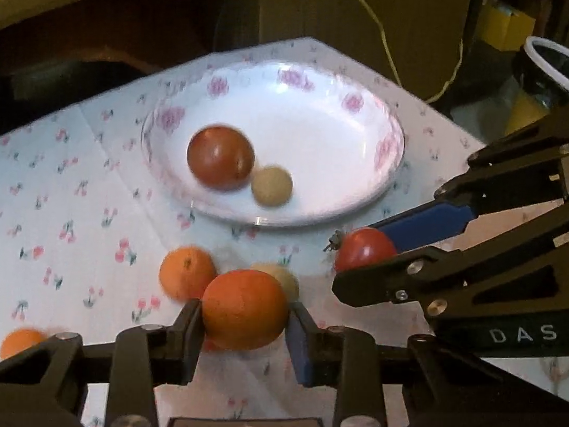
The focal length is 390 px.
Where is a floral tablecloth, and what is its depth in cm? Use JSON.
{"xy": [32, 222], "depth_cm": 24.9}
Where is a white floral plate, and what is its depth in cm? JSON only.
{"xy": [346, 127], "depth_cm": 29.3}
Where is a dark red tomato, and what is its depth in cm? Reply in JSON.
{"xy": [221, 156], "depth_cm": 23.2}
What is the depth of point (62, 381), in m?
0.07
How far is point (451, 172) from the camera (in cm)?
27.2
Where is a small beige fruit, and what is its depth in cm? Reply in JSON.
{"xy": [271, 185], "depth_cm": 23.3}
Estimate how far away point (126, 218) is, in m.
0.25
